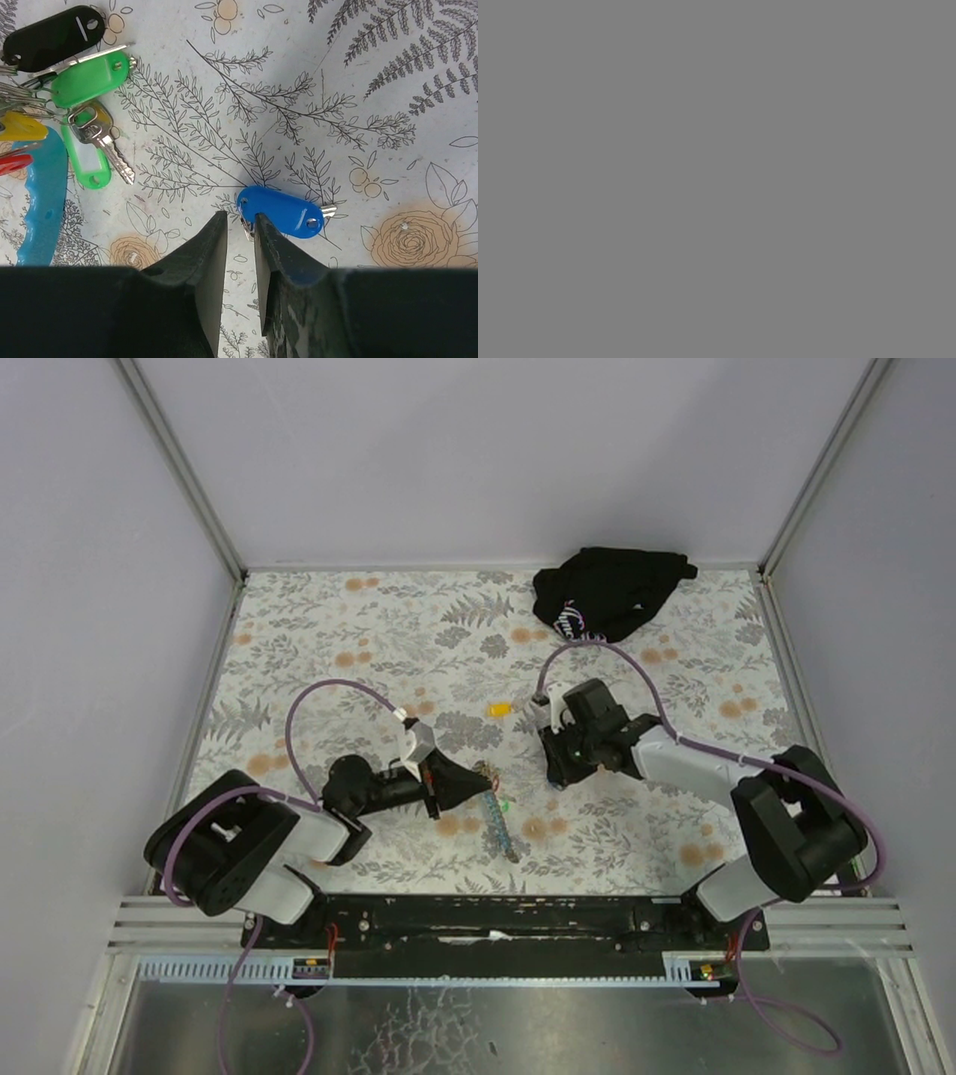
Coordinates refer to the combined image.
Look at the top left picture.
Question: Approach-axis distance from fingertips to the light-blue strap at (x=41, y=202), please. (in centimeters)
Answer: Something like 2.0 centimeters.

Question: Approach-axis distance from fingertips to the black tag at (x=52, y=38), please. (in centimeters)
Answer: Something like 5.7 centimeters.

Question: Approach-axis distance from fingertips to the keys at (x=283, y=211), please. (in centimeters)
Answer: Something like 0.7 centimeters.

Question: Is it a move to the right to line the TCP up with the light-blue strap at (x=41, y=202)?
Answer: no

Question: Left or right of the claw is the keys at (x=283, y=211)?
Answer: Right, that's it.

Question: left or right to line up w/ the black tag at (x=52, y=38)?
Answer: The answer is left.

